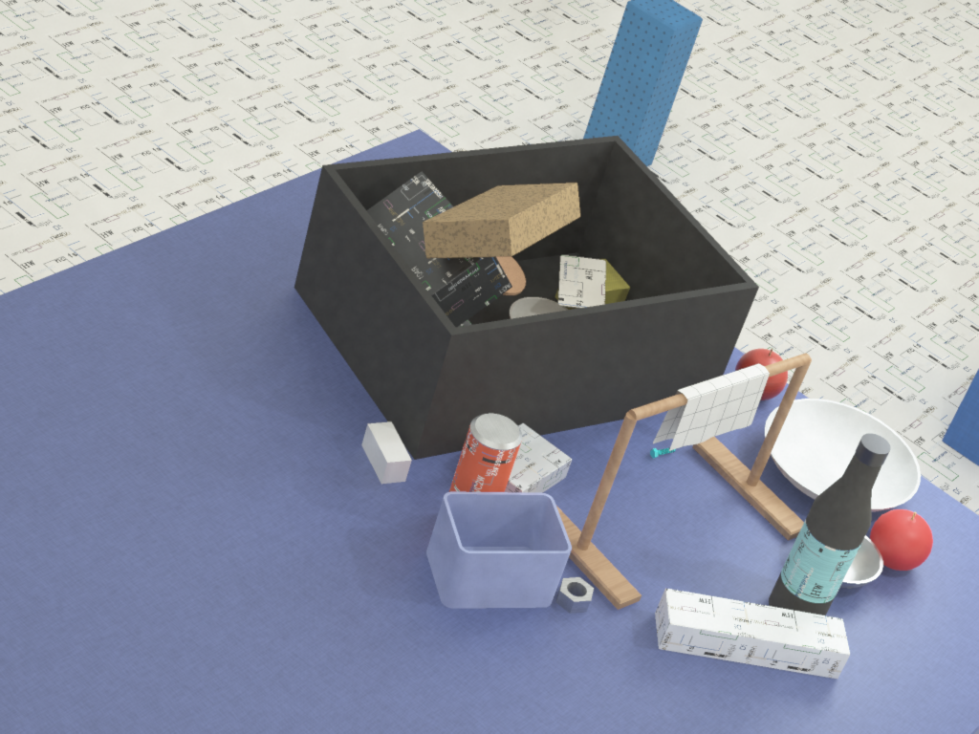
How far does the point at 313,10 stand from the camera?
405.6cm

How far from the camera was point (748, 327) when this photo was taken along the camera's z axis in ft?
11.640

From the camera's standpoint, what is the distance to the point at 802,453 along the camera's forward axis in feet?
7.407

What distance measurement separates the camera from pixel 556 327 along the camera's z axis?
2064mm

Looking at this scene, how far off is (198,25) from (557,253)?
1.675 meters

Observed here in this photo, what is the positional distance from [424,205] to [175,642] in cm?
59.1

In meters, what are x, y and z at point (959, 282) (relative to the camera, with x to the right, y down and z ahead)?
(0.911, -0.164, 3.848)

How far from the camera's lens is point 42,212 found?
10.821 ft

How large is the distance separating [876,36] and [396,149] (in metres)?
2.347

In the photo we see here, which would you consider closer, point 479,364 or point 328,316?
point 479,364

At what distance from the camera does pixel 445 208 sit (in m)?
2.143

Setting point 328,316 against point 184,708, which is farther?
point 328,316

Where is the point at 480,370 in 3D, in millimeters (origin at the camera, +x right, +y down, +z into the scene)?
(-9, 3, 2047)

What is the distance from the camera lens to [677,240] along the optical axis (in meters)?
2.292

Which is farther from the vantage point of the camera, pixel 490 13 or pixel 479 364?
pixel 490 13

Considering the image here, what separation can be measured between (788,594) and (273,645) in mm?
535

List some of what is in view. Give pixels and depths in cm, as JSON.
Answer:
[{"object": "card", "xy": [581, 282], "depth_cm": 232.2}, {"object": "block", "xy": [386, 452], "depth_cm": 204.1}]

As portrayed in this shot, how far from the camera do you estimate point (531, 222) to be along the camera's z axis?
2.090 m
